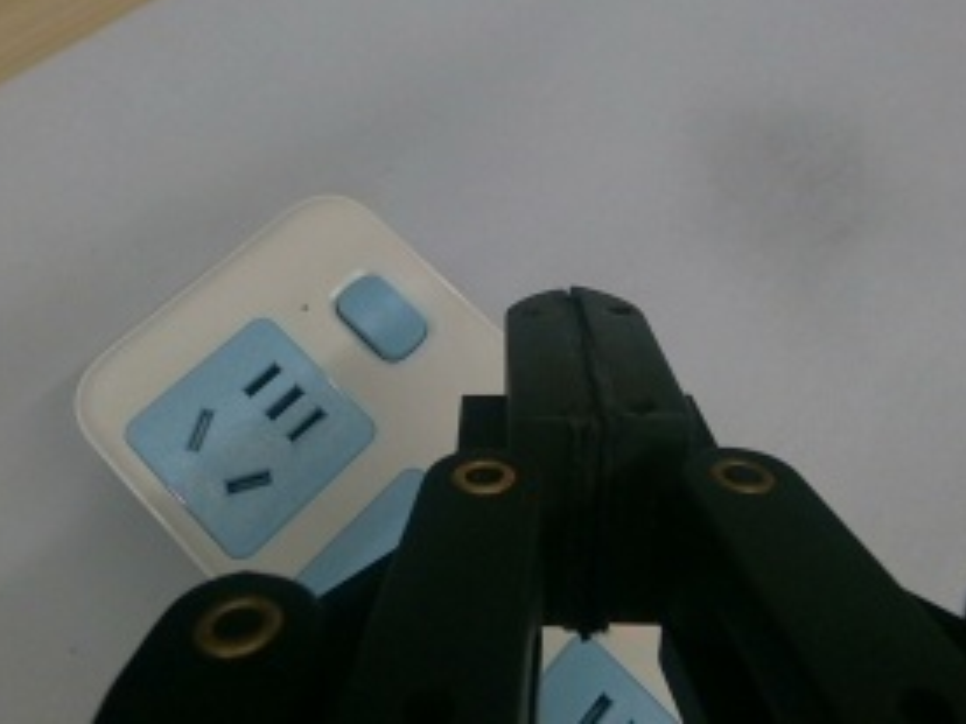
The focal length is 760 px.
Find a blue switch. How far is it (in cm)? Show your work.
Location: (383, 316)
Edge pixels: (349, 284), (413, 348)
Apparent size = sqrt((413 - 349)^2 + (348 - 284)^2) = 91 px
Physical size ≈ 1.9 cm
Distance from the camera = focal length * physical size / apparent size = 760 * 1.9 / 91 = 15.9 cm
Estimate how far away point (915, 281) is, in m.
0.204
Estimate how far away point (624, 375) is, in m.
0.086
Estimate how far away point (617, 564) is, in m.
0.081
